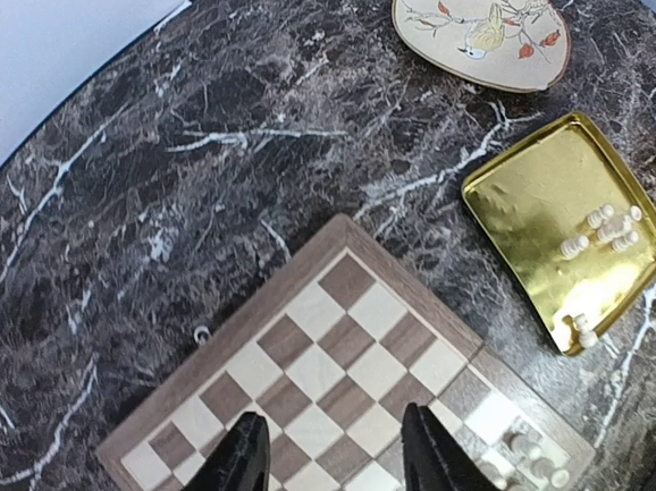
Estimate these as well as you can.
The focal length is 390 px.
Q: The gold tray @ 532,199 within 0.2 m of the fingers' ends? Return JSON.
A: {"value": false}
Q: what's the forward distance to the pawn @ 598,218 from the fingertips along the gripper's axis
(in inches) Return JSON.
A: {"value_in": 7.9}
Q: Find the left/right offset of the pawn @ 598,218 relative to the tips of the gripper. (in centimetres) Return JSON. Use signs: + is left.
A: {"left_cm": -23.4}
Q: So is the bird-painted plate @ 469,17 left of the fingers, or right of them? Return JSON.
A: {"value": "right"}
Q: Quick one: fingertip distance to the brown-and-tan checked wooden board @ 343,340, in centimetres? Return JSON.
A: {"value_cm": 17.1}
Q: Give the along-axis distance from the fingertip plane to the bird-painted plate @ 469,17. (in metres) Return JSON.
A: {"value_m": 0.360}
